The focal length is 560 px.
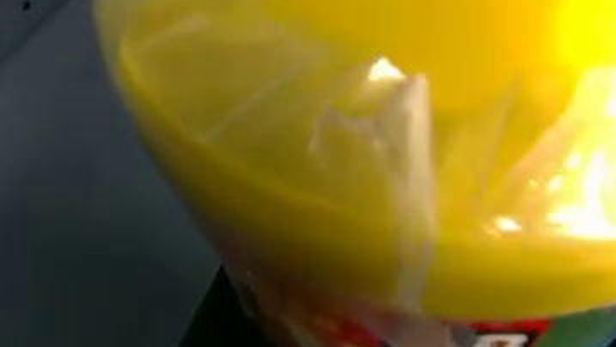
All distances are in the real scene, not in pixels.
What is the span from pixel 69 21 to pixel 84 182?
0.382ft

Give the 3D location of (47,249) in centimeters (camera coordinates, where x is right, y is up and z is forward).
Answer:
(-11.8, -3.6, 26.5)

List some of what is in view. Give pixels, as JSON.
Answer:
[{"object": "yellow lid", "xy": [496, 86]}]

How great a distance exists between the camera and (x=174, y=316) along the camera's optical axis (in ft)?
0.819

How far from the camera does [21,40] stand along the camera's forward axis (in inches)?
13.09

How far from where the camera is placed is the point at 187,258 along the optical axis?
26.5 centimetres

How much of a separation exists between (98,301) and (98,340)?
0.018 m

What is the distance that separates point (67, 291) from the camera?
0.255 m

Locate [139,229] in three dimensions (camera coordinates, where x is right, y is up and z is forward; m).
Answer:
(-0.078, -0.027, 0.272)

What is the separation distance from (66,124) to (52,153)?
1.9 cm

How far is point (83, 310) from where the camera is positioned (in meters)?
0.251

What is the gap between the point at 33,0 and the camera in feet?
1.091

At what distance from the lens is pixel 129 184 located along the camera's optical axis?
28.5 cm

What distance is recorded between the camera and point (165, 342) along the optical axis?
243 mm
